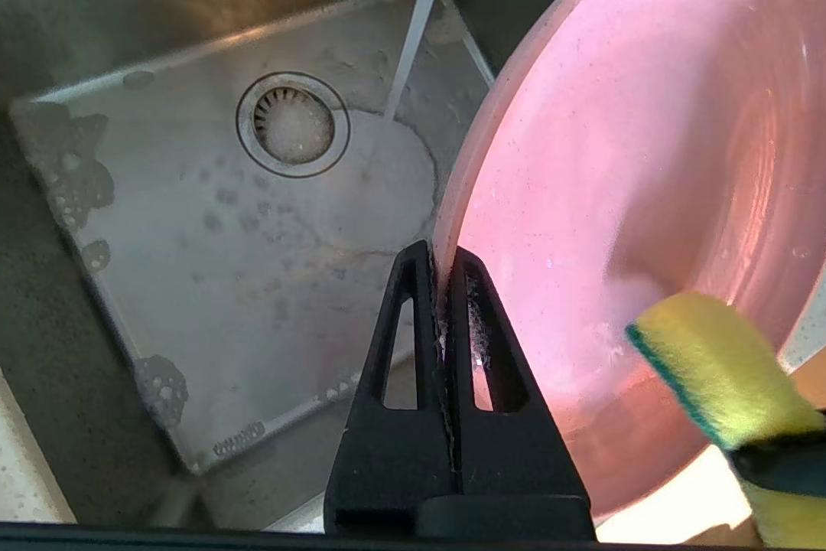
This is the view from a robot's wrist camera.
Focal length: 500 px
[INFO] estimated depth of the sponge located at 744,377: 0.164 m
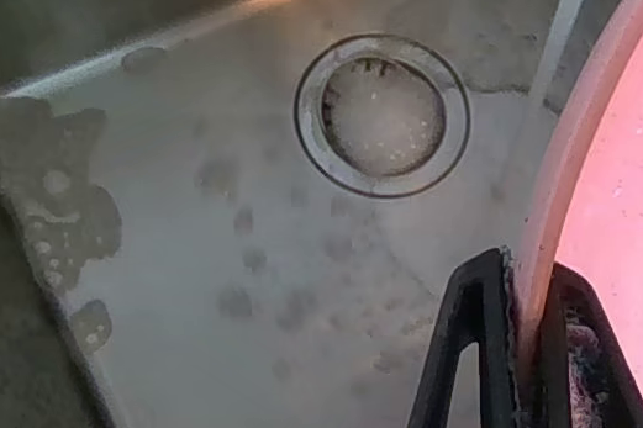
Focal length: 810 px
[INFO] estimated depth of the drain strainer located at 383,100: 0.543 m
